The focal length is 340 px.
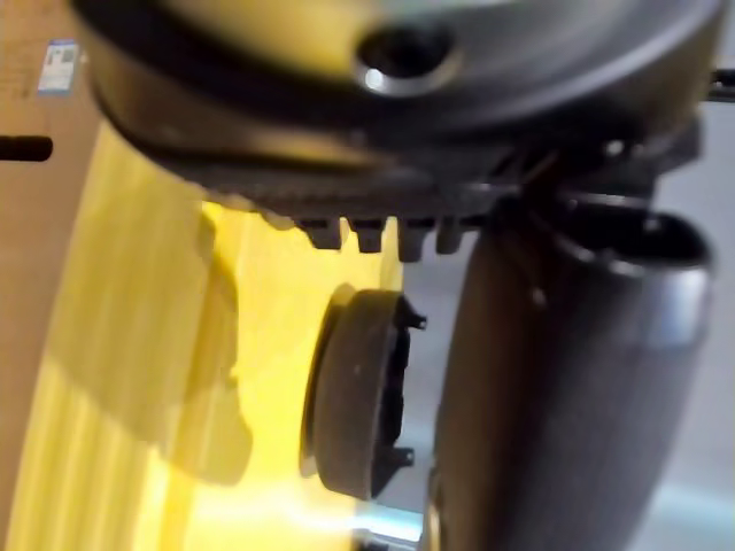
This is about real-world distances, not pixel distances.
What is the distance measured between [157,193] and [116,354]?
0.147 ft

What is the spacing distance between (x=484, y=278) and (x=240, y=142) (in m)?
0.045

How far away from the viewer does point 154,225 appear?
0.306 ft

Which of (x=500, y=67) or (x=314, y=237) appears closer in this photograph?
(x=500, y=67)

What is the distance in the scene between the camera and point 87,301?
0.312 feet

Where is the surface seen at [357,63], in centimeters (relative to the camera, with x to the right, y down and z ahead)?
(-0.3, -3.1, 4.6)

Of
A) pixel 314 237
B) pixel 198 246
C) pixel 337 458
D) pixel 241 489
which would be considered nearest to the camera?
pixel 198 246

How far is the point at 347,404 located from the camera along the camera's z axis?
0.643 feet

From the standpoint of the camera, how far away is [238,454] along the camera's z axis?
131mm

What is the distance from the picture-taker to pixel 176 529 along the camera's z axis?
10.1 cm

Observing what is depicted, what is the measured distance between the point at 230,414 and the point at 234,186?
0.286 ft

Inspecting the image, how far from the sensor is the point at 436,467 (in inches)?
2.69

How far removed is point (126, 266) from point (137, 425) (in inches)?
1.67

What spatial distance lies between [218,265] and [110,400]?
0.147ft

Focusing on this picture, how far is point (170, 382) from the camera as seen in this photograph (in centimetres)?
9.1

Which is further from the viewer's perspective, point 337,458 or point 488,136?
point 337,458

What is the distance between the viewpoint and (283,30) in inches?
1.70

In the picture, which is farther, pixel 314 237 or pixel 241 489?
pixel 241 489

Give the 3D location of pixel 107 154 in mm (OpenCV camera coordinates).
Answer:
(-77, -41, 96)

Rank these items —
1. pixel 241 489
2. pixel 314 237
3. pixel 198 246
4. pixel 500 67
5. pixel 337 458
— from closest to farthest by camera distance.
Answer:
pixel 500 67 < pixel 198 246 < pixel 314 237 < pixel 241 489 < pixel 337 458

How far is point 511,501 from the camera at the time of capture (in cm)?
5.5

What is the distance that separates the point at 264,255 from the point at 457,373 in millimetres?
89

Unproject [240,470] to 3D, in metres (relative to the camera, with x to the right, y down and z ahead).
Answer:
(-0.055, 0.067, 0.135)
